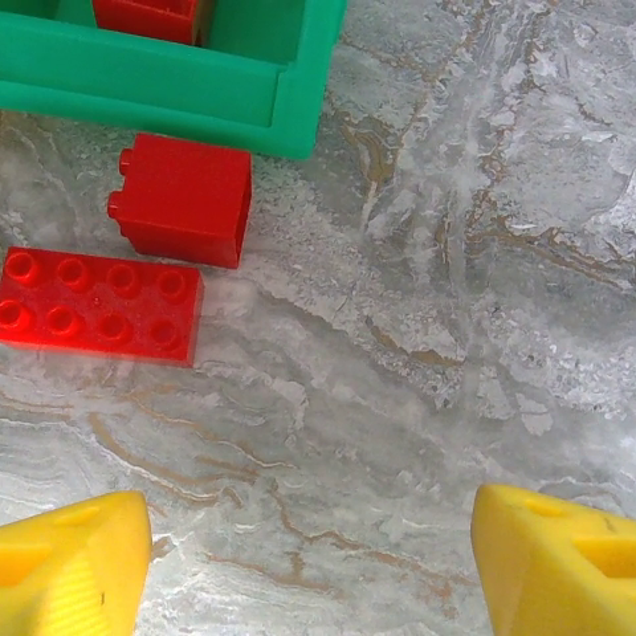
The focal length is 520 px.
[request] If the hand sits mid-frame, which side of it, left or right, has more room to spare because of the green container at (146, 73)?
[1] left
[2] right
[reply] 2
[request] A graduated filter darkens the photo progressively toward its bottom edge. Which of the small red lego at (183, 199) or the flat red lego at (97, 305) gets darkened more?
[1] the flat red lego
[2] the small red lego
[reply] 1
